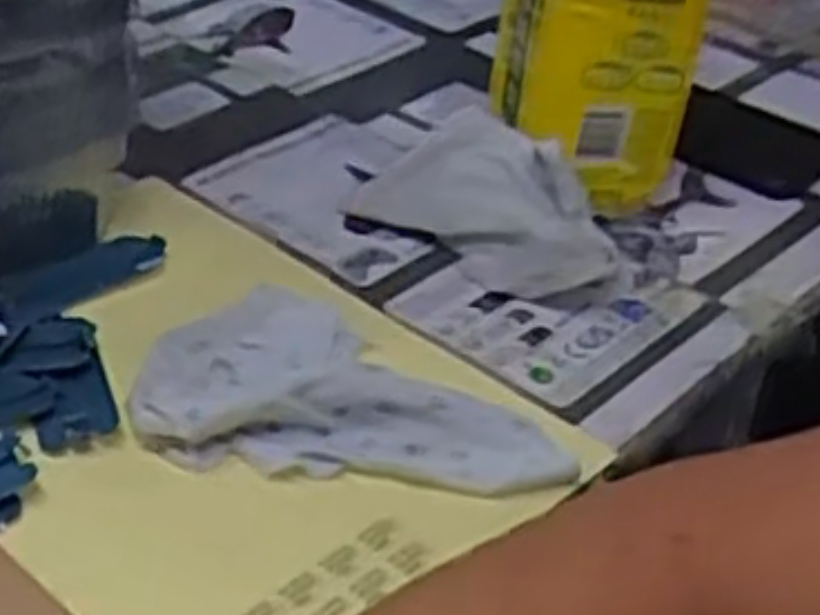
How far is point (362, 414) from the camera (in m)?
0.548
